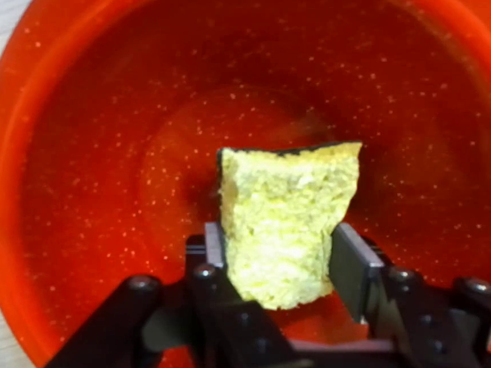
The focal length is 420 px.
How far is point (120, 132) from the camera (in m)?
0.167
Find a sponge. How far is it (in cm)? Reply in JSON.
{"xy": [286, 188], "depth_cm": 14.5}
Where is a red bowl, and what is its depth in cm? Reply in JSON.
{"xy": [140, 83], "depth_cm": 15.6}
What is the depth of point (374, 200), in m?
0.176
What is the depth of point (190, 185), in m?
0.181
